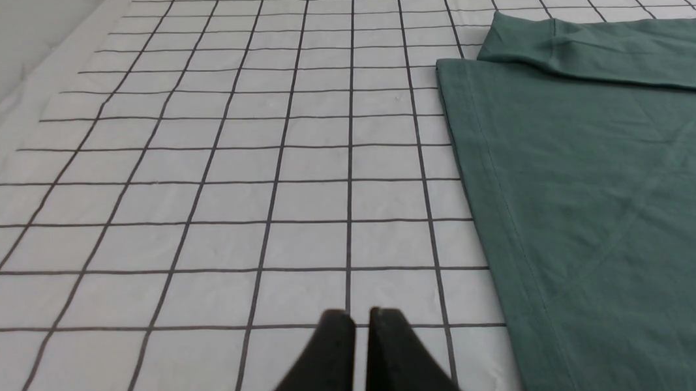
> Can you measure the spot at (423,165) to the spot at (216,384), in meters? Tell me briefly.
Estimated: 0.189 m.
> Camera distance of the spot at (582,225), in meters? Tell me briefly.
It's about 0.321 m away.
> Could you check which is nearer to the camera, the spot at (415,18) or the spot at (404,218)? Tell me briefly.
The spot at (404,218) is closer.
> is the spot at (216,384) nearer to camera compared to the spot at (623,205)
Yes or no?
yes
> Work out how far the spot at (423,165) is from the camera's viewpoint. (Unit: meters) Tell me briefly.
About 0.369 m.
